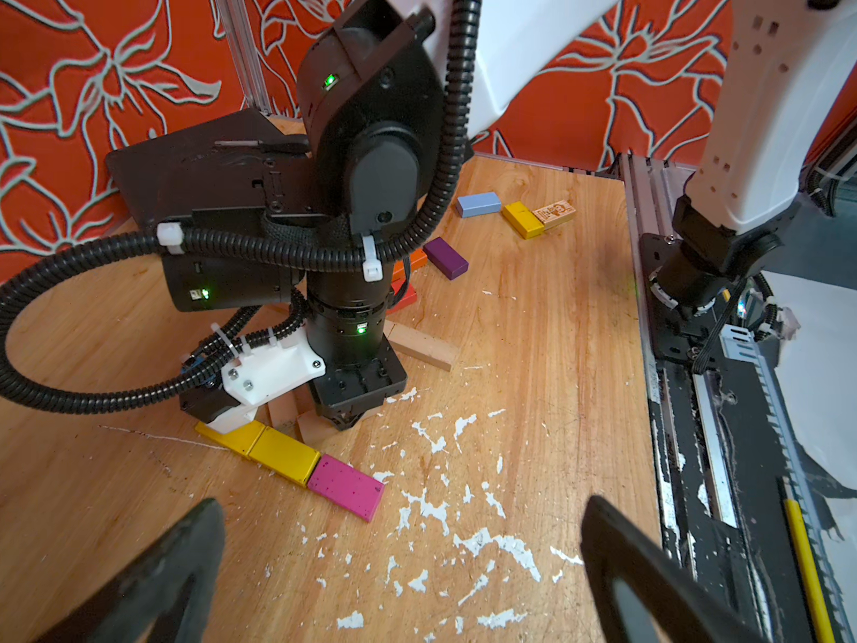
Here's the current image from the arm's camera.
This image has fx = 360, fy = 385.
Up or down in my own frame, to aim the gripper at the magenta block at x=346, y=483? down
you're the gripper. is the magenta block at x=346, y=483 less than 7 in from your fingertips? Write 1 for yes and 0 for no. 0
